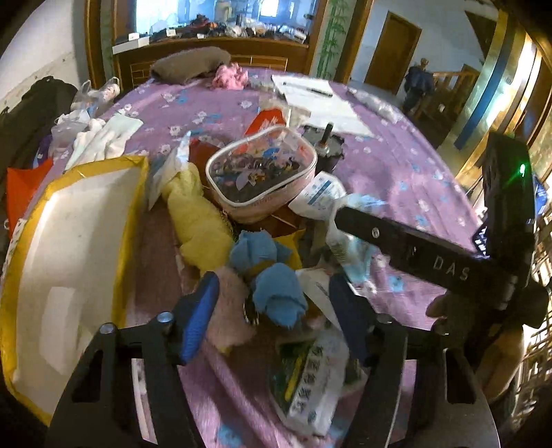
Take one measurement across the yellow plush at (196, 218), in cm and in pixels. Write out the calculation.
Real span ≈ 4.3 cm
Endpoints: (174, 232), (216, 207)
Apparent span = sqrt((216 - 174)^2 + (232 - 207)^2) = 49 px
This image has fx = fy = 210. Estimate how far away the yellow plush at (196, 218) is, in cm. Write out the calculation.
Distance from the camera = focal length * real span / apparent span = 210 * 4.3 / 49 = 18.4 cm
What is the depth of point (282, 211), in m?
0.201
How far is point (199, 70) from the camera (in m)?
0.447
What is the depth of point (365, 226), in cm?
13.0
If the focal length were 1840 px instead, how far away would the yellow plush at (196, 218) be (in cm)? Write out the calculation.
Distance from the camera = focal length * real span / apparent span = 1840 * 4.3 / 49 = 161.5 cm
